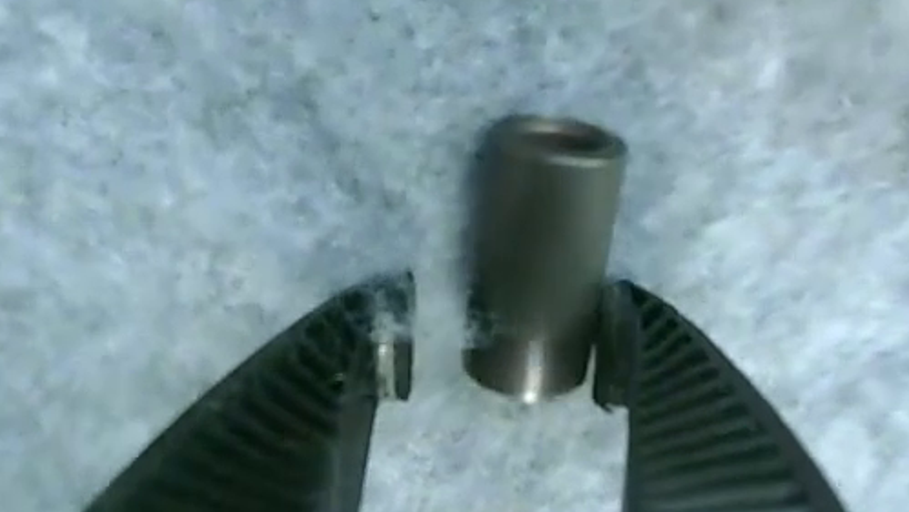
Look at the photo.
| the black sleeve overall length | 38 mm |
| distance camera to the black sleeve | 104 mm |
